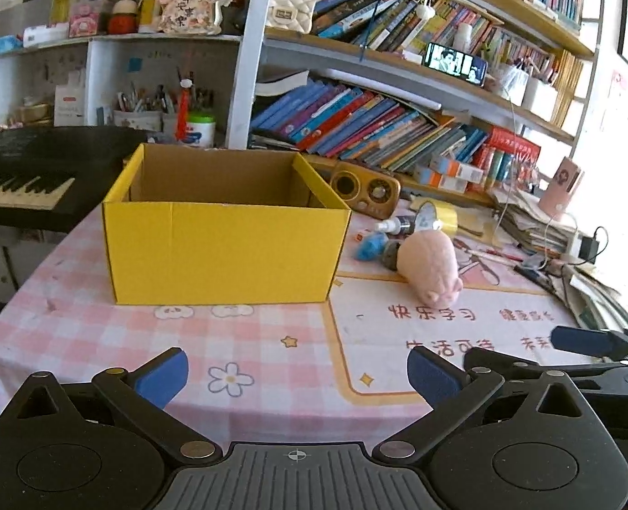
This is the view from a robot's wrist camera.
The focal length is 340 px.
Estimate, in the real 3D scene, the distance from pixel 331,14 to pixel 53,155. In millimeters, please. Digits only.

690

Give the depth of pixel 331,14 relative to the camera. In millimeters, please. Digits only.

645

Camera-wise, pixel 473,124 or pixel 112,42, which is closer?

pixel 112,42

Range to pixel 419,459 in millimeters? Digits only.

56

